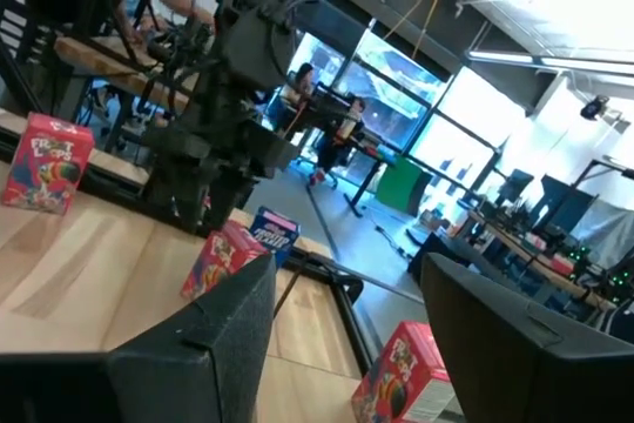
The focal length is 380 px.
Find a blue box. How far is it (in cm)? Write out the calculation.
Position in the image: (271, 229)
Edges: (251, 225), (292, 247)
Span in pixels = sqrt((292 - 251)^2 + (247 - 225)^2) = 47 px
True span ≈ 7.2 cm
Distance = focal length * true span / span in pixels = 380 * 7.2 / 47 = 58.2 cm
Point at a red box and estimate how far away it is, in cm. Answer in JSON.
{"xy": [224, 259], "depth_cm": 47.6}
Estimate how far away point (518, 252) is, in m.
3.311
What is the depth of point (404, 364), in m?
0.378
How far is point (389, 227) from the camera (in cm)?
470.0
